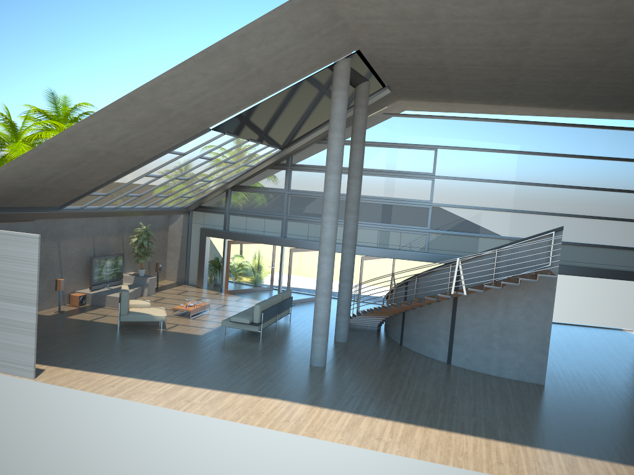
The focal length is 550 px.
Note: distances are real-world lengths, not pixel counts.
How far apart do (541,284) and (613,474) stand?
15.5ft

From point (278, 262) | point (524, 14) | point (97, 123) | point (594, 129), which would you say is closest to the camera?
point (524, 14)

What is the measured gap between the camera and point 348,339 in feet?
49.6

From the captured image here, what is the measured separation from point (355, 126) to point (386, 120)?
4.08 metres

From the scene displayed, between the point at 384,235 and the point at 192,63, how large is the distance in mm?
10435

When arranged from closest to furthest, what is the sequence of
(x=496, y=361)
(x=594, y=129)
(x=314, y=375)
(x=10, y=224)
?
(x=314, y=375) → (x=496, y=361) → (x=10, y=224) → (x=594, y=129)

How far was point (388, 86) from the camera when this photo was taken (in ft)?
51.3

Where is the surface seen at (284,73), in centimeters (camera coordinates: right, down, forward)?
(-68, -343, 1147)

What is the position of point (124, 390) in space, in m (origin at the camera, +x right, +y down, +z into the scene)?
(-3.58, 2.85, 10.22)

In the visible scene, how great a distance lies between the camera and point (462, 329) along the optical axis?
13265 mm

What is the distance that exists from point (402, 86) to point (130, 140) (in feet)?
25.4

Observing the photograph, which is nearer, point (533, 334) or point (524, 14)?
point (524, 14)

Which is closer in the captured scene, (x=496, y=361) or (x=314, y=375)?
(x=314, y=375)

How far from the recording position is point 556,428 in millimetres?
10048

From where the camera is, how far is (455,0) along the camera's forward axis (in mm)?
8591

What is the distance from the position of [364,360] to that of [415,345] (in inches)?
70.6

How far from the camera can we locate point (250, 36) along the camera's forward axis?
9.21 m

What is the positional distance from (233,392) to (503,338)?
634cm

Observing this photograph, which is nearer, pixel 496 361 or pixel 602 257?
pixel 496 361

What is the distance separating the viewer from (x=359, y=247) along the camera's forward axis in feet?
59.9

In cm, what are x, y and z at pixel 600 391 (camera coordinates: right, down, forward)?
(637, 347, 1235)

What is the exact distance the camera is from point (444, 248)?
18.0m

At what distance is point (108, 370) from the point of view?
442 inches
